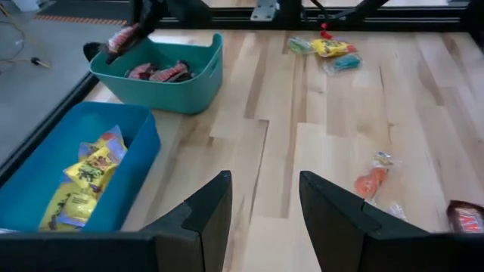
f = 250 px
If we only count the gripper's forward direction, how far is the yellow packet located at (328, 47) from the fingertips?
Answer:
approximately 39.7 centimeters
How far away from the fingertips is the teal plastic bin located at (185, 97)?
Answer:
approximately 28.6 centimeters
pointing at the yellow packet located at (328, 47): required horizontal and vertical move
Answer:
14.8 centimeters to the right, 5.9 centimeters up
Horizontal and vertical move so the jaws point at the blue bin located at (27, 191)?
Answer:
27.5 centimeters to the left, 10.6 centimeters down
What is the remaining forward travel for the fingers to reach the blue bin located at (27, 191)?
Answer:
approximately 15.8 centimeters
